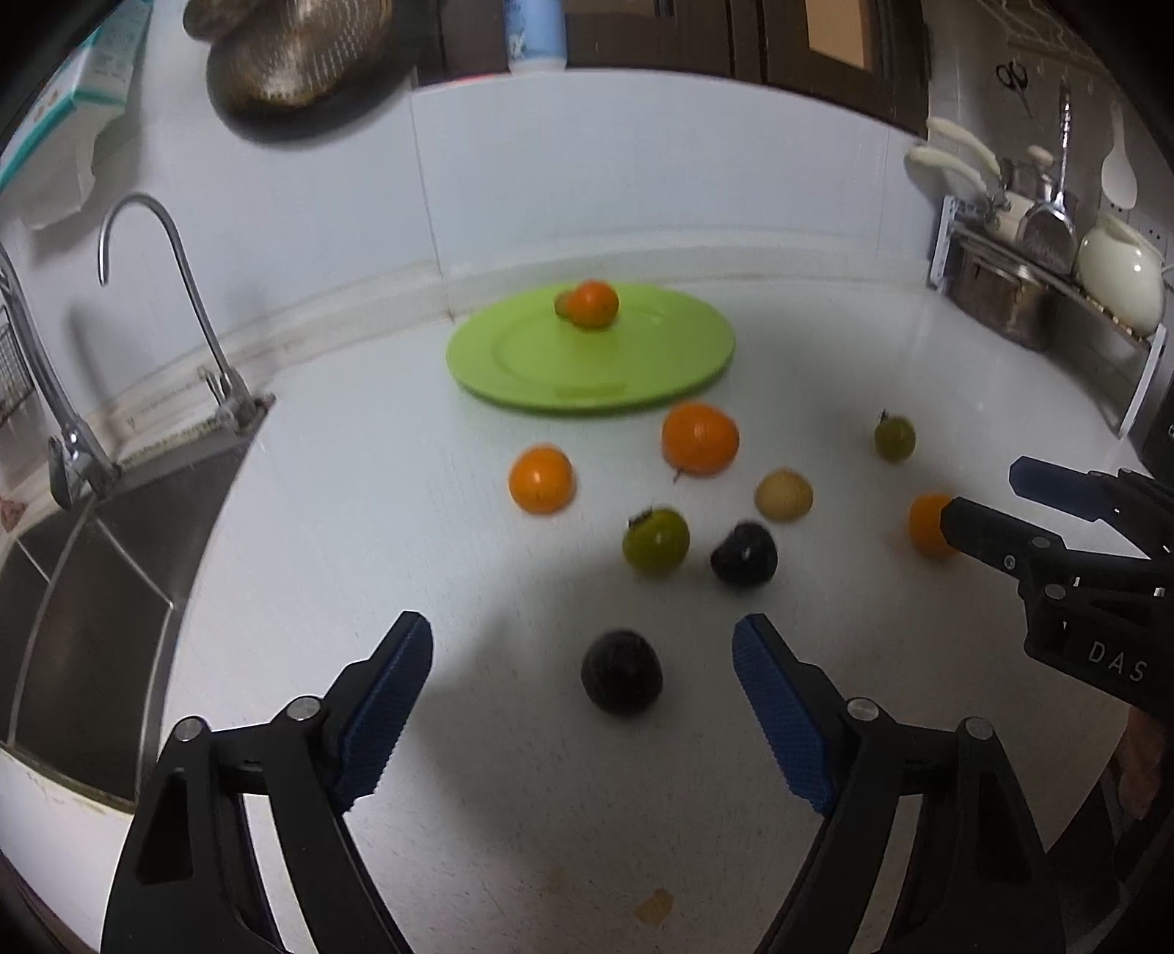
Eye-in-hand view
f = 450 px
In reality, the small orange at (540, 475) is 30 mm wide.
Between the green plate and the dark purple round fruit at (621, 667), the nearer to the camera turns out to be the dark purple round fruit.
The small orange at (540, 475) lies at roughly 204 mm from the camera.
